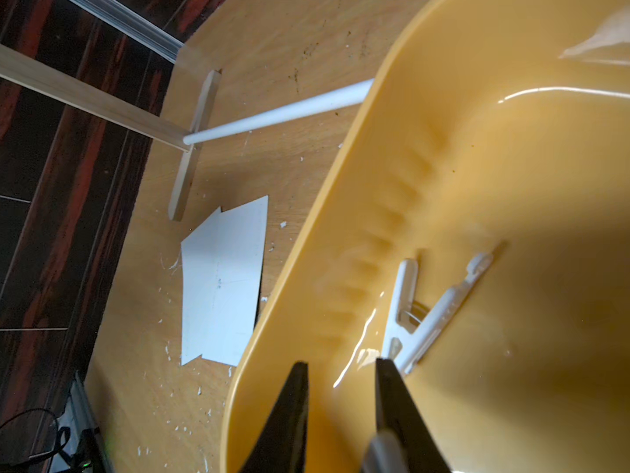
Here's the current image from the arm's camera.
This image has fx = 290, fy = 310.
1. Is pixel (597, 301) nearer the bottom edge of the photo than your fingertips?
No.
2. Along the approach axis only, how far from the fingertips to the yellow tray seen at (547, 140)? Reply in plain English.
The yellow tray seen at (547, 140): 0.070 meters.
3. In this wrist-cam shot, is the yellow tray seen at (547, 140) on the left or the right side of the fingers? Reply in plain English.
Right for the yellow tray seen at (547, 140).
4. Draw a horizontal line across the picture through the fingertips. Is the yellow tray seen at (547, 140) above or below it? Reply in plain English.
The yellow tray seen at (547, 140) appears above the fingertips in the picture.
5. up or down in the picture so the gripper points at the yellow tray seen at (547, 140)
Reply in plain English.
Head up to aim at the yellow tray seen at (547, 140).
